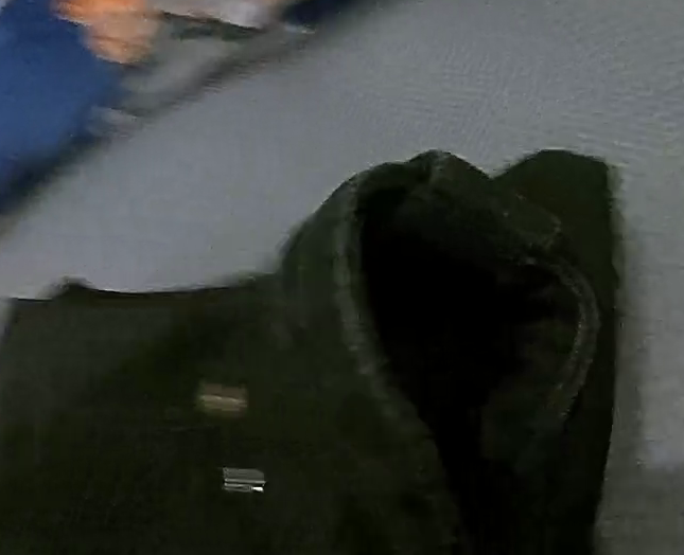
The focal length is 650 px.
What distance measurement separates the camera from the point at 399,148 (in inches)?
8.54

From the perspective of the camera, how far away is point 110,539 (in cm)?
18.8

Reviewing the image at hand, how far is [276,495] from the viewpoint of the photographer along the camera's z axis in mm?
144

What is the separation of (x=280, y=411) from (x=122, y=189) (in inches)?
9.38

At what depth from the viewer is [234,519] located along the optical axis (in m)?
0.155

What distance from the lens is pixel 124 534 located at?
0.184 metres

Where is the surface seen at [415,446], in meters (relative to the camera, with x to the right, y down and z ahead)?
(0.011, 0.026, 0.099)

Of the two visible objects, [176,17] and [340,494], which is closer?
[340,494]

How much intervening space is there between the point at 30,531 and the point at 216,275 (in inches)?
4.80

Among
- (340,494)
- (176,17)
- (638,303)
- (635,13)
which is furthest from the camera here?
(176,17)

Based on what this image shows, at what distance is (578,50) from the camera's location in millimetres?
184

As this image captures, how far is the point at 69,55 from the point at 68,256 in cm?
11.8

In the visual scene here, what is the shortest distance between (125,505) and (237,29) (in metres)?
0.205

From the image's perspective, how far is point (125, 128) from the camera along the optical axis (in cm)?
37.3

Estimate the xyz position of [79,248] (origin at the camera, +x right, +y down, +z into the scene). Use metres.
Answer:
(-0.153, -0.019, 0.359)

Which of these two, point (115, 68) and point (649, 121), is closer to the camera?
point (649, 121)

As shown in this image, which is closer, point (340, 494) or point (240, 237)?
point (340, 494)

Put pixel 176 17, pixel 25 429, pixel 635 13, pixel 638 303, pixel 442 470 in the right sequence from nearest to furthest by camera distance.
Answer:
pixel 442 470 → pixel 638 303 → pixel 635 13 → pixel 25 429 → pixel 176 17

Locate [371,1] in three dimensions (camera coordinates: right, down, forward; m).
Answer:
(0.009, -0.118, 0.262)

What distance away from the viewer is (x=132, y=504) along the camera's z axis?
0.186 meters

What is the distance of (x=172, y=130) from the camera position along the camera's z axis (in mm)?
332

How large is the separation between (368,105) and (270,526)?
154 millimetres

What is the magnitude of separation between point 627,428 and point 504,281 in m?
0.050
